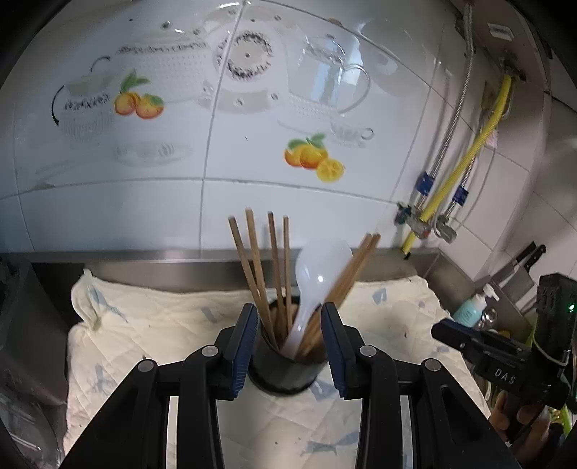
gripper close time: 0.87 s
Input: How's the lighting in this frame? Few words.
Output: Bright enough, fairly even indoor light
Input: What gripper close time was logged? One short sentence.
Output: The logged gripper close time was 0.87 s.
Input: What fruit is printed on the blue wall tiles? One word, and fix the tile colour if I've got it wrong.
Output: White
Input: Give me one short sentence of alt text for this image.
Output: A holder full of kitchen utensils stands on a patterned cloth in front of a tiled wall, with black gripper fingers in the foreground.
Input: How far into the scene is the spot at pixel (457, 117), counting from the camera in centimeters?
Output: 25.2 cm.
